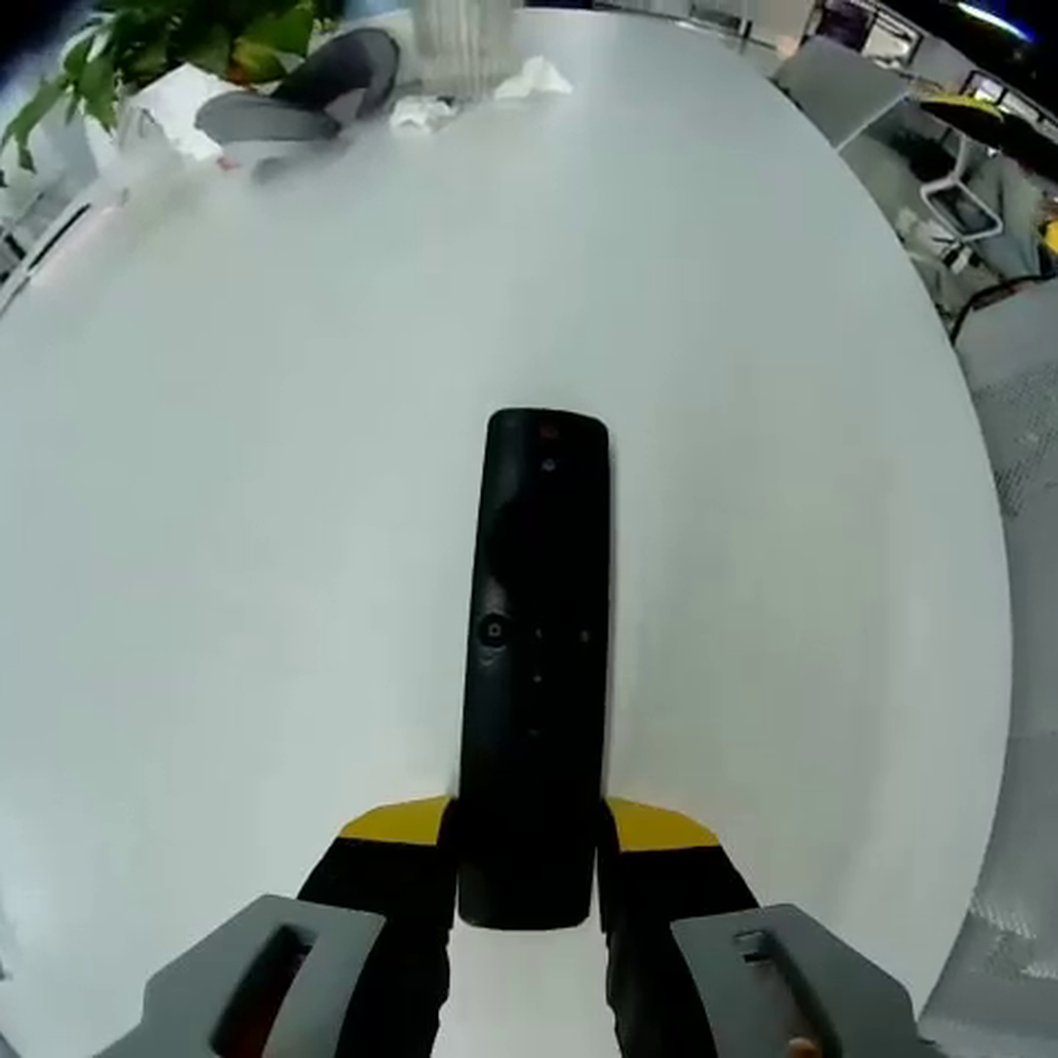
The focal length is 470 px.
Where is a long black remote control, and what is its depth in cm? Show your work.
Position in the image: (538, 622)
Opposite edges: (468, 666), (605, 675)
Span in pixels = √((605 − 468)² + (675 − 666)²) = 137 px
Physical span ≈ 3.4 cm
Distance from the camera = focal length × physical span ÷ span in pixels = 470 × 3.4 ÷ 137 = 11.7 cm
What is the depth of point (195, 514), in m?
0.141
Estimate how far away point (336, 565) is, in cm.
13.8
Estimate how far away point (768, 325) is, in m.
0.165
